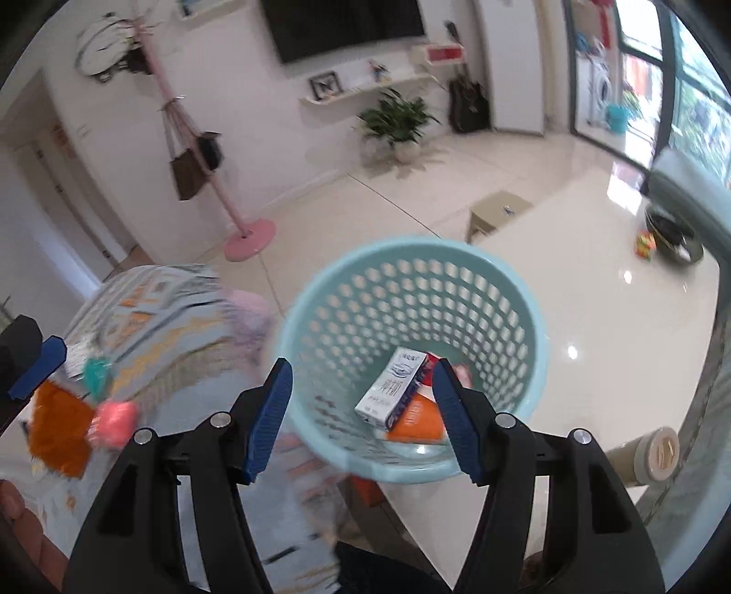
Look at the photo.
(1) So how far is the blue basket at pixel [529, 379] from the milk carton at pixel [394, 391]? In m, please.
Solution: The blue basket at pixel [529, 379] and the milk carton at pixel [394, 391] are 0.231 meters apart.
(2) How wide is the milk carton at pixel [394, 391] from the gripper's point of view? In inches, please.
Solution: The true width of the milk carton at pixel [394, 391] is 2.4 inches.
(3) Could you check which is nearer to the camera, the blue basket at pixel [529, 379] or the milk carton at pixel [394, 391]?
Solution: In the comparison between the blue basket at pixel [529, 379] and the milk carton at pixel [394, 391], the closer to the camera is the blue basket.
